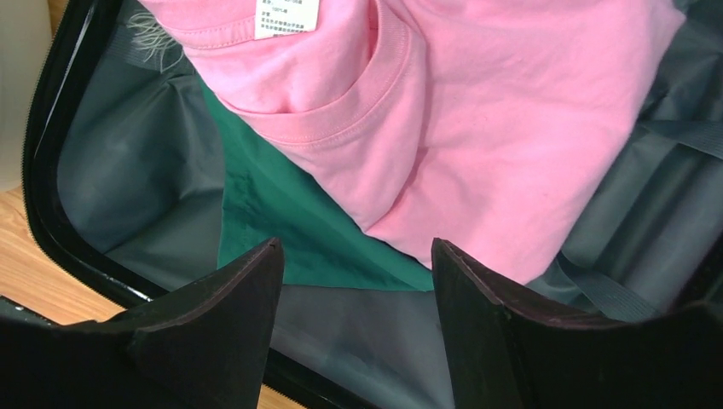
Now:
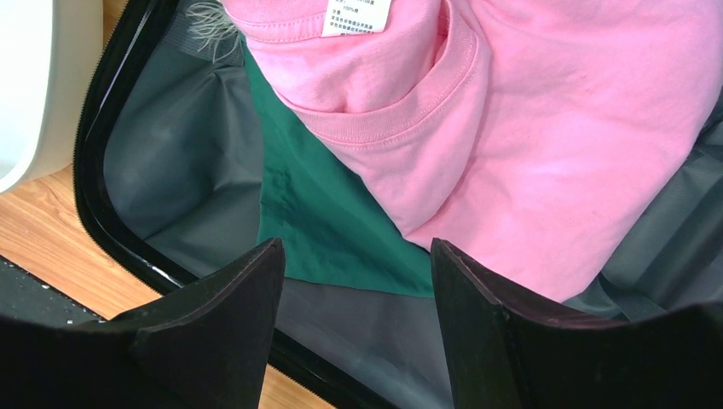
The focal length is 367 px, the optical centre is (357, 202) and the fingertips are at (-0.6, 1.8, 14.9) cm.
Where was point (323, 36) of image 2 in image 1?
[256, 39]
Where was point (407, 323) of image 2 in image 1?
[376, 317]
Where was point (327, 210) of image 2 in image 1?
[290, 211]
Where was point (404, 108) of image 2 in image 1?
[346, 104]
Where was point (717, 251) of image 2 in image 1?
[666, 224]
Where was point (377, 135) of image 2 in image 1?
[322, 133]
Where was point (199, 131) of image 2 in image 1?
[157, 142]
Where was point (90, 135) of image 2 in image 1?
[39, 152]
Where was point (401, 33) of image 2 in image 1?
[332, 30]
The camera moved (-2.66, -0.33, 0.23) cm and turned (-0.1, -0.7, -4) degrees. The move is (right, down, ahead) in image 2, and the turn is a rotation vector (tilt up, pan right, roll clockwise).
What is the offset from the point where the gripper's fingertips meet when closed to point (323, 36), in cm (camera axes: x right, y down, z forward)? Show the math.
Match in image 1: (256, 39)
Lens distortion: small
Without the rotation = (256, 39) rotated by (0.1, 0.7, 4) degrees = (272, 32)
Parallax in x = 272 - 323 = -51 px
Pixels from centre = 272 - 357 = -85 px
Depth = (focal length × move right - pixels from centre × move ahead) / parallax = (367 × (-2.66) - (-85) × 0.23) / (-51) = (-976.22 - (-19.55)) / (-51) = -956.67 / (-51) = 18.8 cm
Right of the camera = (x - centre x) × depth / focal length = (323 - 357) × 18.8 / 367 = -1.7 cm
Down from the camera = (y - centre y) × depth / focal length = (36 - 202) × 18.8 / 367 = -8.5 cm
From the fingertips = (right, down, depth) - fingertips = (-1.7, -8.5, 18.8) - (-0.6, 1.8, 14.9) = (-1.1, -10.3, 3.9) cm
Would the fingertips close on that exact spot? no
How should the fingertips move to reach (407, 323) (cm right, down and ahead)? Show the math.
Match in image 1: (376, 317)
Lens distortion: small
Without the rotation = (376, 317) rotated by (0.1, 0.7, 4) degrees = (372, 318)
Parallax in x = 372 - 407 = -35 px
Pixels from centre = 372 - 357 = 15 px
Depth = (focal length × move right - pixels from centre × move ahead) / parallax = (367 × (-2.66) - 15 × 0.23) / (-35) = (-976.22 - 3.45) / (-35) = -979.67 / (-35) = 28.0 cm
Right of the camera = (x - centre x) × depth / focal length = (407 - 357) × 28.0 / 367 = 3.8 cm
Down from the camera = (y - centre y) × depth / focal length = (323 - 202) × 28.0 / 367 = 9.2 cm
From the fingertips = (right, down, depth) - fingertips = (3.8, 9.2, 28.0) - (-0.6, 1.8, 14.9) = (4.4, 7.4, 13.1) cm
Would the fingertips close on that exact spot? no
